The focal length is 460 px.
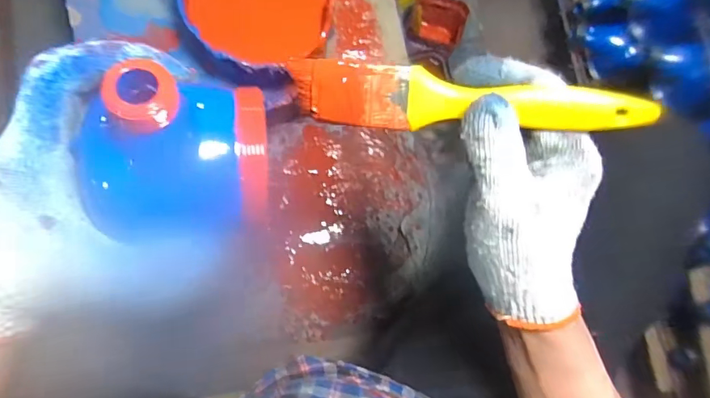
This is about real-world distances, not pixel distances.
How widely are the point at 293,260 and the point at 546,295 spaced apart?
0.51 m

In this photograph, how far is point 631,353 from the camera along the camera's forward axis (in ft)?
2.24

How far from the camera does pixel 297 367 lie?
413 mm

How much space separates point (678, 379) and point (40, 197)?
731mm

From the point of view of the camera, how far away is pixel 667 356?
0.63 metres

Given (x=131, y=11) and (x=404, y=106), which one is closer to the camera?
(x=404, y=106)

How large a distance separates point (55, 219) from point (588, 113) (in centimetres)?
25.4

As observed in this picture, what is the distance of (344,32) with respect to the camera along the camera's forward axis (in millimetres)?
548

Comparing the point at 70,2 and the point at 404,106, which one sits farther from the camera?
the point at 70,2

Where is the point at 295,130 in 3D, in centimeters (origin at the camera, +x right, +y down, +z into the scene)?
(-10.1, -11.4, 75.2)

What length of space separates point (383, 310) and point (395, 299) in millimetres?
25

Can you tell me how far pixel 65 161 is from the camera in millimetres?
194

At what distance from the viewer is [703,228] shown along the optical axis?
1.839 feet

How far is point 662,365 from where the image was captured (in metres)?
0.64

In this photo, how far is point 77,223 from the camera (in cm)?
20.0

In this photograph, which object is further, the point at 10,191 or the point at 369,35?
the point at 369,35

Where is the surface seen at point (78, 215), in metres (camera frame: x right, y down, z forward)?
(-0.126, 0.007, 0.200)

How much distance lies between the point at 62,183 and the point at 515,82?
218 millimetres

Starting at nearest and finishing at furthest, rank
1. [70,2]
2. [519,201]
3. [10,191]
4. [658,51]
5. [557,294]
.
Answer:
[10,191] < [519,201] < [557,294] < [70,2] < [658,51]

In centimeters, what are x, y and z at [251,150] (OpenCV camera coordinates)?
(-4.7, -2.2, 20.2)

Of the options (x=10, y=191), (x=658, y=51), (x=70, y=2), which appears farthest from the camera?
(x=658, y=51)

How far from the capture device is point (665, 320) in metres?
0.63

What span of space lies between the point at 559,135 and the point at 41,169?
9.67 inches
